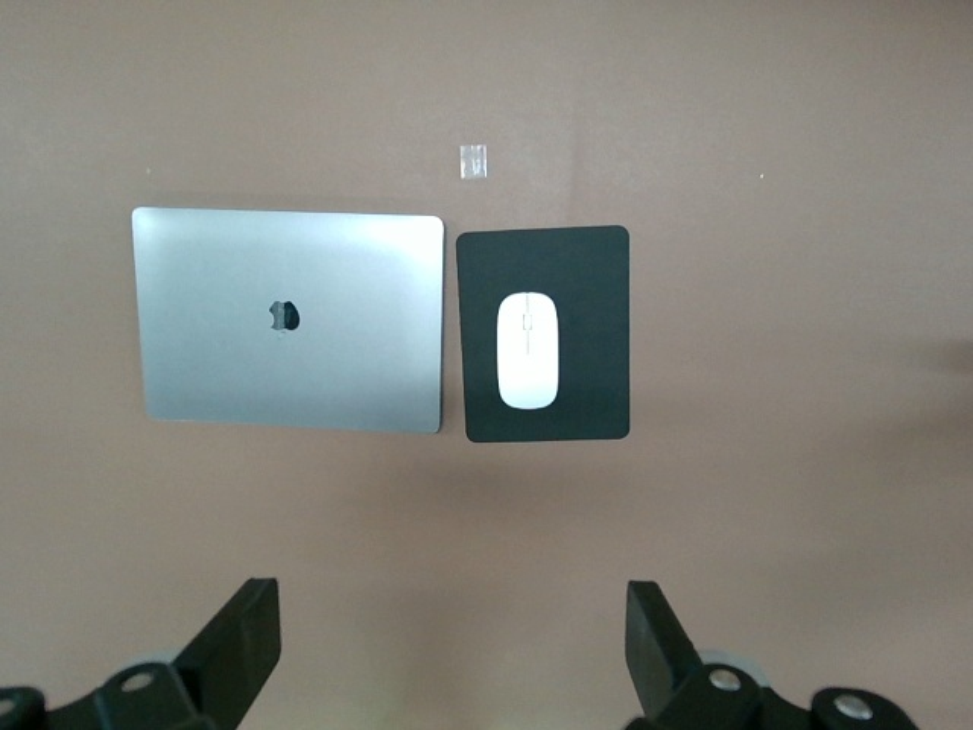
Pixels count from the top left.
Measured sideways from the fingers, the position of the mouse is 0.046 m to the right.
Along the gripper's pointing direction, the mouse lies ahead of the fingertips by 0.417 m.
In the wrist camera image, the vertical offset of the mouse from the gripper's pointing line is 0.031 m up.
